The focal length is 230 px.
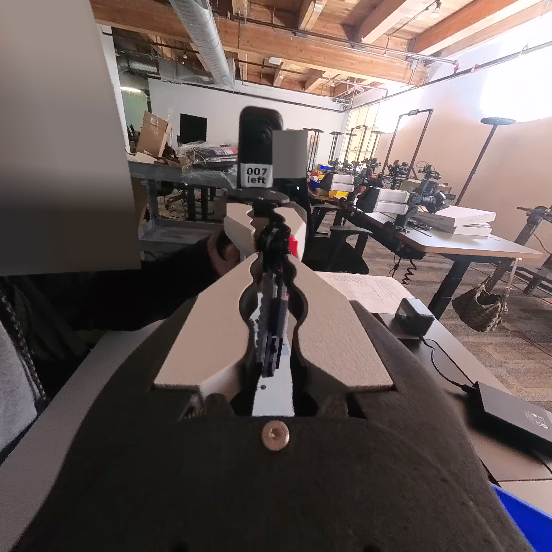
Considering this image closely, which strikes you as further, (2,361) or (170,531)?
(2,361)

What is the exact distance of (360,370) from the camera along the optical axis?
69 millimetres

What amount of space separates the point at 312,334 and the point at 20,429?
0.421 meters

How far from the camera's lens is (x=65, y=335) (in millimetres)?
371

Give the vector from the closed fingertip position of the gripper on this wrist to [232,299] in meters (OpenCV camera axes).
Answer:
(-0.016, 0.024, -0.059)

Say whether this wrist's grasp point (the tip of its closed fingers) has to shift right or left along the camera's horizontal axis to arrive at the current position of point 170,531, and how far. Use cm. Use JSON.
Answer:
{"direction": "left", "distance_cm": 1.6}

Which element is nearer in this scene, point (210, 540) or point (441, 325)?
point (210, 540)

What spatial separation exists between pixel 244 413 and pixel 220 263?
0.710 ft

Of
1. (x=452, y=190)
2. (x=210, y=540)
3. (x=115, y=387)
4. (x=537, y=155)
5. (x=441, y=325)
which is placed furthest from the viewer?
(x=452, y=190)

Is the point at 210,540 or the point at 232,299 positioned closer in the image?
the point at 210,540

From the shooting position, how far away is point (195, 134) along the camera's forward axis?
3.721 m

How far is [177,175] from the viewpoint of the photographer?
5.727 feet

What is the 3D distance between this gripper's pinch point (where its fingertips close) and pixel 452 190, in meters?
5.281

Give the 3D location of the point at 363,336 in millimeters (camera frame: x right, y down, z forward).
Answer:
(30, 21, 80)

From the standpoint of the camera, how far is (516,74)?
329.4 centimetres

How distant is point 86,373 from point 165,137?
2.578 metres

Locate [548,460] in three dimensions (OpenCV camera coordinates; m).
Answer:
(0.393, 0.266, 0.333)

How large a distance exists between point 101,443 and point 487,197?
498.3 centimetres

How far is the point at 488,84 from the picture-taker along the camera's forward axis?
366.5 cm

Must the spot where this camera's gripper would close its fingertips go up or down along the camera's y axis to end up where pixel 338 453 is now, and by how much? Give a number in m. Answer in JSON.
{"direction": "down", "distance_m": 0.051}

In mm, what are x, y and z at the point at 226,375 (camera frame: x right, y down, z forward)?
(-14, 29, 68)

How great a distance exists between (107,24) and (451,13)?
5.983m

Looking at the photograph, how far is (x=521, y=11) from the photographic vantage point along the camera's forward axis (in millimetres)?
3206

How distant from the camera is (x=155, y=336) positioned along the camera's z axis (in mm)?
78

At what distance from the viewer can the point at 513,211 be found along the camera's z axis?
3.224 meters

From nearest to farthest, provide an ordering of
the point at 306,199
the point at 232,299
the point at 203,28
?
1. the point at 232,299
2. the point at 306,199
3. the point at 203,28

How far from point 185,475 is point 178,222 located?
2.801 m
